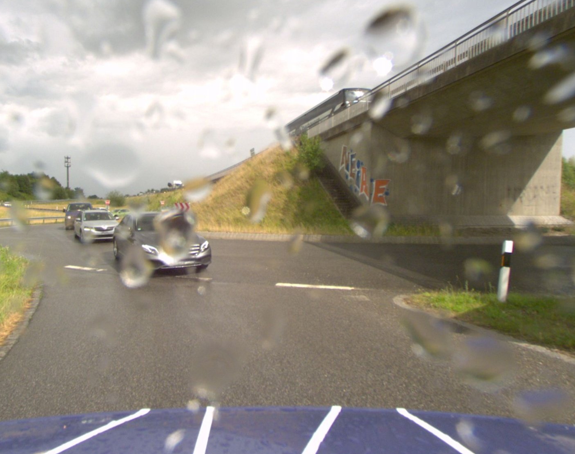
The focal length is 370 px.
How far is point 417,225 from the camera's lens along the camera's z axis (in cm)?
1818

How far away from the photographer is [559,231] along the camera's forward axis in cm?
2281

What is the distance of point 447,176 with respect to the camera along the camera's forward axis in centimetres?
2278

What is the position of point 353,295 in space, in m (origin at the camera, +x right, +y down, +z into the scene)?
(1.20, 1.34, 7.78)

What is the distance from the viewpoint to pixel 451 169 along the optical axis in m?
22.8

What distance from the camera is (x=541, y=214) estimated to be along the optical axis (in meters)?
24.5

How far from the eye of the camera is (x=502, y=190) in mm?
23773

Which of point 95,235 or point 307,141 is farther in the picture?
point 307,141

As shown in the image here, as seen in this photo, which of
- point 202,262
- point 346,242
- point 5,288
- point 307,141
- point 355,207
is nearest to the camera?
point 5,288

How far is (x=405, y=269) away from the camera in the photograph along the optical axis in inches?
419

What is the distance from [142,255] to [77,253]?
6.21m

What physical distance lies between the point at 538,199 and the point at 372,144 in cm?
1019

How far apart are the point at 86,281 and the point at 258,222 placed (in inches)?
520

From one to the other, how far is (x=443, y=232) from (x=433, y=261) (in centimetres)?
632

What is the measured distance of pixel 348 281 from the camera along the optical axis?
8982mm

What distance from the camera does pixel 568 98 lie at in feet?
48.7

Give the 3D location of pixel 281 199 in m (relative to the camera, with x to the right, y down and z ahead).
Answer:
(-0.61, -1.67, 22.66)

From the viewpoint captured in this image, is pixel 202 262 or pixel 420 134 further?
pixel 420 134

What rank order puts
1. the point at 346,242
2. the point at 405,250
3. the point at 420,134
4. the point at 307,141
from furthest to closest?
the point at 307,141
the point at 420,134
the point at 346,242
the point at 405,250

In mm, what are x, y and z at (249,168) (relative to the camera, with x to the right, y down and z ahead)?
(-3098, -4444, 28353)

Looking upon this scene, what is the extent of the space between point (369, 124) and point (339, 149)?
3.70 meters

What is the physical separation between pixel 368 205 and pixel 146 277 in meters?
15.5

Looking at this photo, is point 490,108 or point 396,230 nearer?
point 490,108
